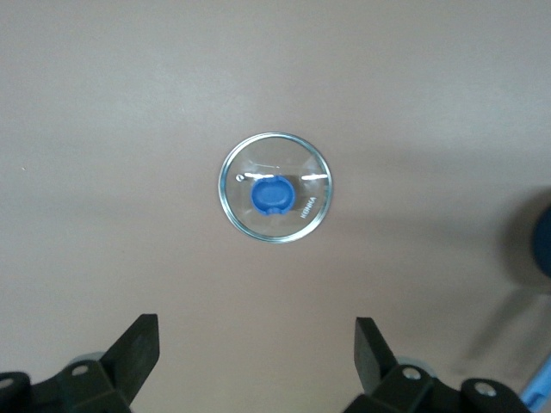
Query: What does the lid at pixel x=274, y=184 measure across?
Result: 174 millimetres
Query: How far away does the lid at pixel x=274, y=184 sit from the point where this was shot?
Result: 465 millimetres
